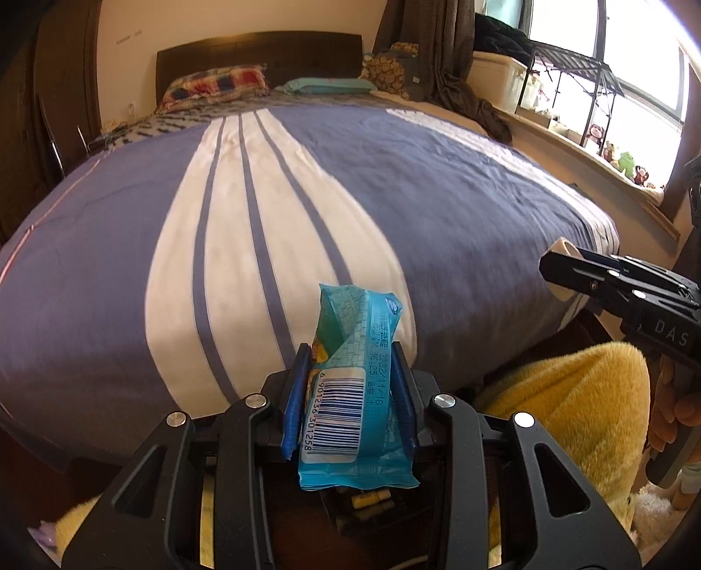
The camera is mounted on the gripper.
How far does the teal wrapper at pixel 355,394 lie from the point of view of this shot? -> 0.083 meters
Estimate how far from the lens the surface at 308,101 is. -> 1.001 meters
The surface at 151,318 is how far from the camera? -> 0.152 meters
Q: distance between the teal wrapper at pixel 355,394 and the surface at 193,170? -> 0.409 meters
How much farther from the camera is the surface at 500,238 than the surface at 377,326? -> 0.153 meters
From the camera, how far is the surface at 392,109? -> 0.930 meters
